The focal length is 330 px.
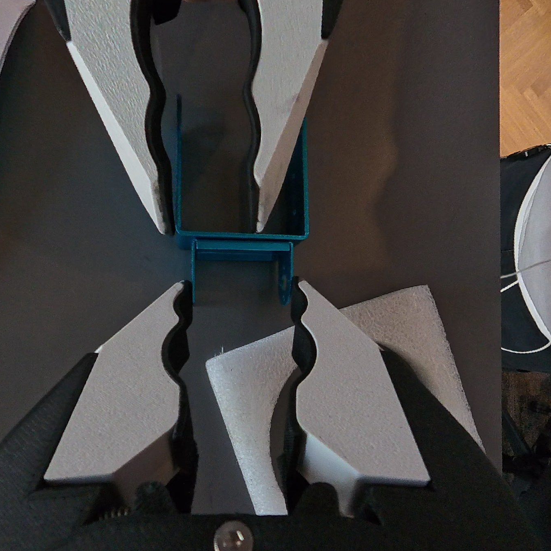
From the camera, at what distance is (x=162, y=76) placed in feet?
0.547

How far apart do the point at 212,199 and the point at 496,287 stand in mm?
165

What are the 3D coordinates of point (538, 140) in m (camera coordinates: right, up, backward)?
(1.213, 0.609, -1.767)

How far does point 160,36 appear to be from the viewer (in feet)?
0.556

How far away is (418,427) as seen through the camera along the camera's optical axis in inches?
2.81

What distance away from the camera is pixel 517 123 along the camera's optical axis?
174.8 cm

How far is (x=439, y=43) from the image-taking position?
215 millimetres

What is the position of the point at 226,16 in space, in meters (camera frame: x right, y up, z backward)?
(-0.027, 0.129, -0.181)

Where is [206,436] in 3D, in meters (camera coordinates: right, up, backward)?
(-0.033, -0.076, -0.143)

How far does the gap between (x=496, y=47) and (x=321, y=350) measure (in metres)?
0.232

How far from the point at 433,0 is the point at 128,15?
0.194m

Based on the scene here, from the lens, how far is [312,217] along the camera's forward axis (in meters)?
0.176

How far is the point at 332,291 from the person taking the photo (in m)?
0.172

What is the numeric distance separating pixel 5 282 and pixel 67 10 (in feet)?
0.334

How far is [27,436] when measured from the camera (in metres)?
0.062

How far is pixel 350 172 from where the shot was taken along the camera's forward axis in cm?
18.6
